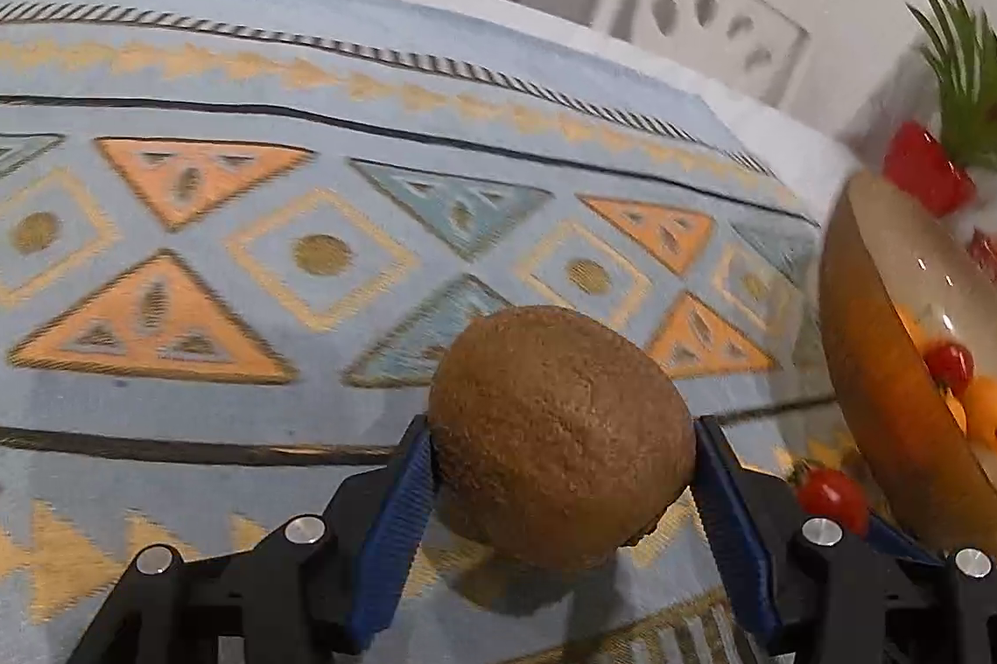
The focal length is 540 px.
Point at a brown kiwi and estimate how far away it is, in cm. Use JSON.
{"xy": [559, 432], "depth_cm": 9.9}
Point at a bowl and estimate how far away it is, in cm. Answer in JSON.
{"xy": [885, 250], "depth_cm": 31.5}
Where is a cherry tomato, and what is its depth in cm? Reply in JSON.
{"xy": [832, 495], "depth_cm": 13.9}
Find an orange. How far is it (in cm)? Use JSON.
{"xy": [992, 408], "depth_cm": 23.9}
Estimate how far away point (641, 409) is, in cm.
10.6
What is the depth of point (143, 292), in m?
0.118
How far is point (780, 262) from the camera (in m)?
0.297
